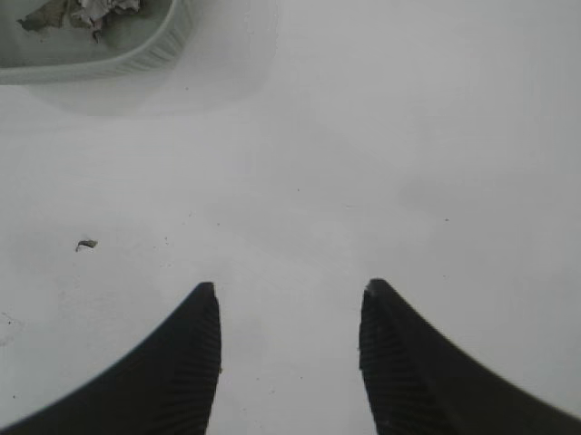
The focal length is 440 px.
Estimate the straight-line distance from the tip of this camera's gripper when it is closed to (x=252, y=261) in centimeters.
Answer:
17.5

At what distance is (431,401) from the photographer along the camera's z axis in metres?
0.068

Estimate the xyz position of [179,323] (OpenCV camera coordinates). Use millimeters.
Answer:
(-24, 26, 94)

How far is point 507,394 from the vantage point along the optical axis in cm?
6.9

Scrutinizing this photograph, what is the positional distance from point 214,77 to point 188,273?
127mm

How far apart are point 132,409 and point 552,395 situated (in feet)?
1.124

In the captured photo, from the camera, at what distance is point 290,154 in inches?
11.33

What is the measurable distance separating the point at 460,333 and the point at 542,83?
0.573 feet

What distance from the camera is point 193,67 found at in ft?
0.914

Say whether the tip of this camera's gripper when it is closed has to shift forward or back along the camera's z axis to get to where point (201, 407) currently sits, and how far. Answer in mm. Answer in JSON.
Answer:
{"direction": "back", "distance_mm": 24}

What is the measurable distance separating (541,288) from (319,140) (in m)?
0.184

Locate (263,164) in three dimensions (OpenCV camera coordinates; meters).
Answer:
(-0.018, -0.023, 0.287)

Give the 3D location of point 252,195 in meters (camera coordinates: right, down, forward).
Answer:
(-0.026, -0.003, 0.289)

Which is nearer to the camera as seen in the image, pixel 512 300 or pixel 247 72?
pixel 247 72

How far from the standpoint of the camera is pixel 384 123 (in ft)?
0.949

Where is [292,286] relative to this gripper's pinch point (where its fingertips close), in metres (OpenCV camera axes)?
(0.002, 0.033, 0.176)

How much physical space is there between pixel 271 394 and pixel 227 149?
0.168 meters

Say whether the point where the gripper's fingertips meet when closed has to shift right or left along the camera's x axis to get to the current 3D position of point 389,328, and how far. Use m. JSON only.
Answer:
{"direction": "right", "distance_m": 0.021}

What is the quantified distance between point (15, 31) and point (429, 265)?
29.8 centimetres

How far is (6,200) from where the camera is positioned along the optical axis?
28.0 cm

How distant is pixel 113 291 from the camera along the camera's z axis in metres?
0.290

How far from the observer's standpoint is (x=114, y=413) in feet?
0.212

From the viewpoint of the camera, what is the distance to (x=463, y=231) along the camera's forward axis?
0.300 m

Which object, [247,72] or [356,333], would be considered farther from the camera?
[356,333]
